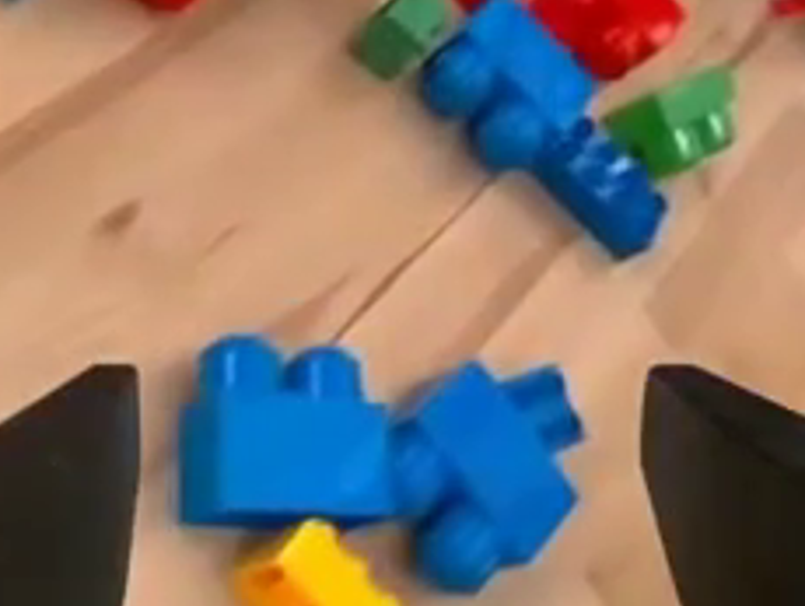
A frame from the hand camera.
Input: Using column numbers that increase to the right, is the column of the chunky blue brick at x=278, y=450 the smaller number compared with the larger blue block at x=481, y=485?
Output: yes
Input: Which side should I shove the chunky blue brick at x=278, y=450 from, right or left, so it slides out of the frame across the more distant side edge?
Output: left
